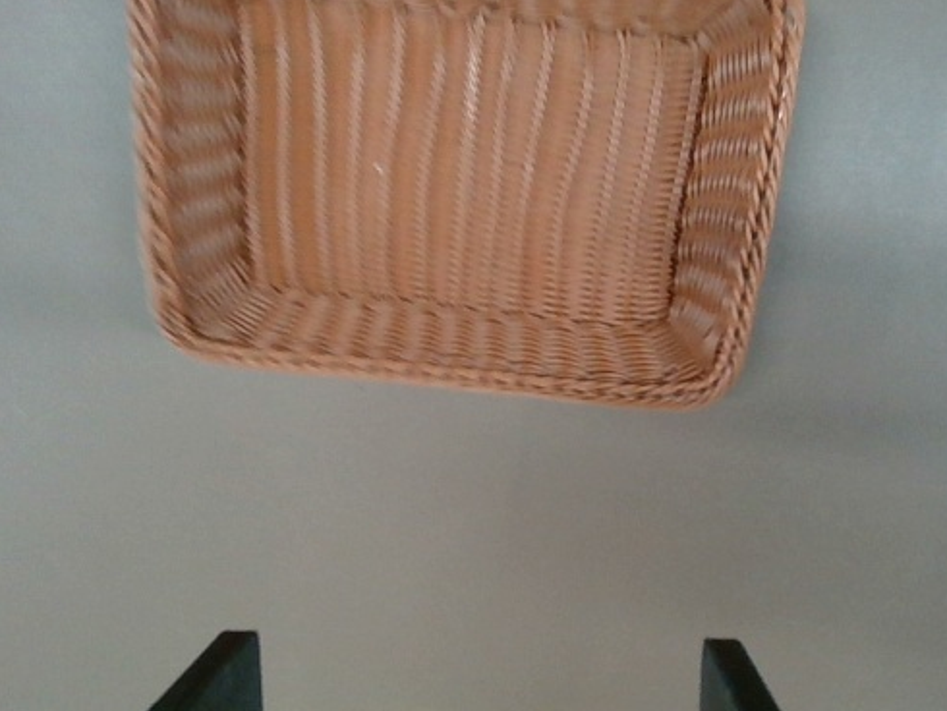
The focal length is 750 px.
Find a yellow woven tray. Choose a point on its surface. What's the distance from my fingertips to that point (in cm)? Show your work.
Where the fingertips would meet: pixel (482, 677), depth ~ 16.4 cm
Yellow woven tray: pixel (449, 153), depth ~ 45.7 cm
Ahead = object depth - fingertip depth = 45.7 - 16.4 = 29.3 cm
Right of the fingertips ~ -3.9 cm
Down from the fingertips ~ -21.0 cm
Straight-line distance = sqrt(ahead**2 + right**2 + down**2) = sqrt(29.3**2 + (-3.9)**2 + (-21.0)**2) = 36.3 cm
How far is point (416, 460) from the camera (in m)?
0.53
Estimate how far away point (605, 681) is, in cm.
58.8
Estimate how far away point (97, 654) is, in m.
0.58
